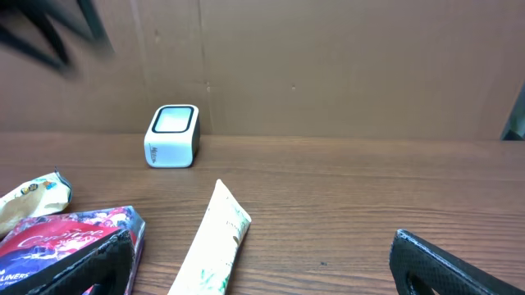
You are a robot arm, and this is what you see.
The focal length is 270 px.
**Question:** Which border of the frame, left or right, lies nearest the packet at pixel (50, 237)?
**Answer:** left

**Question:** One person says the packet at pixel (50, 237) is left of the tube in the camera view; another says right. Which word did the mistaken person use: left or right?
**Answer:** right

**Question:** Is 'go right' good advice for getting the gripper to the tube, judging by the camera view?
**Answer:** no

